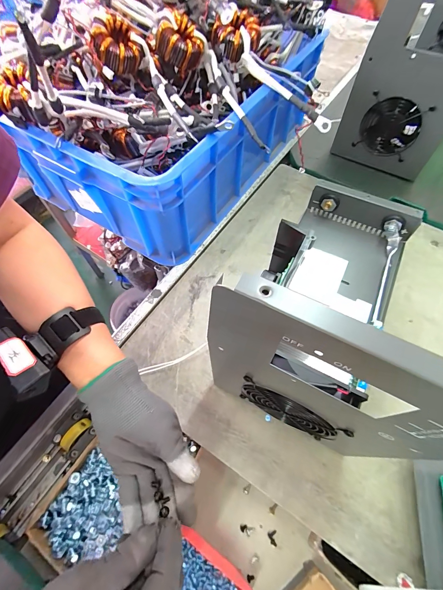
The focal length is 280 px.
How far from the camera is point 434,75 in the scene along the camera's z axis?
49.1 cm

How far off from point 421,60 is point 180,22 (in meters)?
0.417

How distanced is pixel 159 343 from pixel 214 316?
0.941ft

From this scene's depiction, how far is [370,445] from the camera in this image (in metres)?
0.270

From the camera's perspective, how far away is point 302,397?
26.7 centimetres

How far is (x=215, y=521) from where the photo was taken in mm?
414

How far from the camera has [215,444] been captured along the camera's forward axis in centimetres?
38.9

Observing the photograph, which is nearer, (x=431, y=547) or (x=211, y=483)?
(x=431, y=547)

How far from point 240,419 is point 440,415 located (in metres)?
0.295

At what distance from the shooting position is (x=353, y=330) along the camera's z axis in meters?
0.142

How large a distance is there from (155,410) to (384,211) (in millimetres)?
535

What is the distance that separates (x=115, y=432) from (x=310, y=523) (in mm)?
272

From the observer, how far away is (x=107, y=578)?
0.214 meters

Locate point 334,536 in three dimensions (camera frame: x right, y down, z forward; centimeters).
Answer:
(13.9, 29.7, 34.4)

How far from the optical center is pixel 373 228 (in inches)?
22.69

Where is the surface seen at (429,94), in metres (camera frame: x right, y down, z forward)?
(0.382, -0.369, 0.515)

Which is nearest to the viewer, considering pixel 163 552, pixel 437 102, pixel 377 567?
pixel 163 552

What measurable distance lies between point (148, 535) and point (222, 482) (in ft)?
0.688

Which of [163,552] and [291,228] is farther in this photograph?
[291,228]

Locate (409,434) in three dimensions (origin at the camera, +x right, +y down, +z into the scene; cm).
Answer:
(13.2, 9.8, 19.6)

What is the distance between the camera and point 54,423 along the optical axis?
1.364ft

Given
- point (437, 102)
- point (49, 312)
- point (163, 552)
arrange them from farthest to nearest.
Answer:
point (437, 102) → point (49, 312) → point (163, 552)

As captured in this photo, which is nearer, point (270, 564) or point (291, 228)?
point (291, 228)
